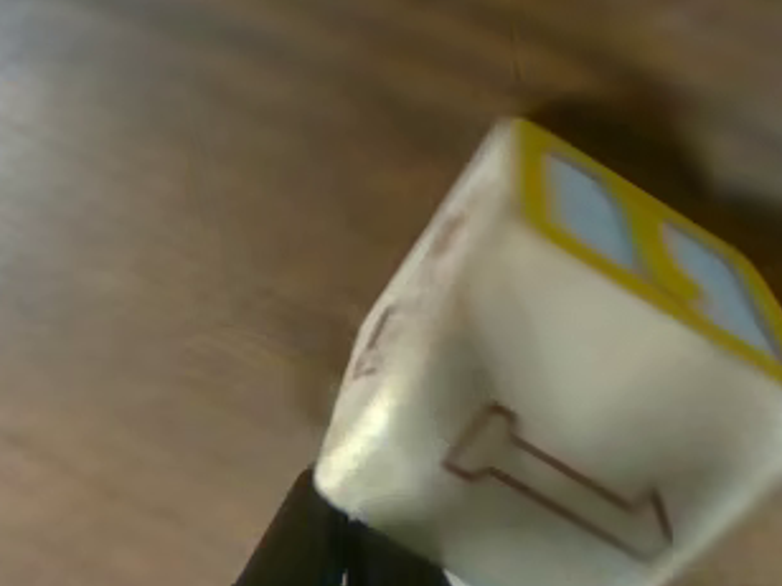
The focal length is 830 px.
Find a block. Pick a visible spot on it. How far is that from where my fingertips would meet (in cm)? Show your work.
Where the fingertips would meet: at (339, 512), depth ≈ 9.5 cm
Block: at (587, 402), depth ≈ 6.6 cm
Forward = object depth - fingertip depth = 6.6 - 9.5 = -2.9 cm
Right of the fingertips ≈ 2.0 cm
Down from the fingertips ≈ -1.9 cm
Total distance = √(forward² + right² + down²) = √((-2.9)² + 2.0² + (-1.9)²) = 4.0 cm
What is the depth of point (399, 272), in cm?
9.2
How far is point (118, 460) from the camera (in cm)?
11.4
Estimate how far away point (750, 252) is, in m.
0.086
